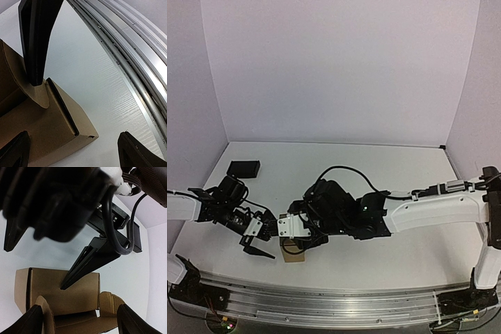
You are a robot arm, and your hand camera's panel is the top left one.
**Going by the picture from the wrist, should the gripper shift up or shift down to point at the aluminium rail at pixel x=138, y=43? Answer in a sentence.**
In my own camera frame, to point at the aluminium rail at pixel x=138, y=43 I have to go up.

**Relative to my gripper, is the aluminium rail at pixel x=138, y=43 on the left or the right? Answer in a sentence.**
From the hand's current position, the aluminium rail at pixel x=138, y=43 is to the right.

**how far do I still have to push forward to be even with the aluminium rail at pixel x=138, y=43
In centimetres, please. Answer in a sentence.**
Looking down the gripper's axis, the fingertips are behind the aluminium rail at pixel x=138, y=43 by 15 centimetres.

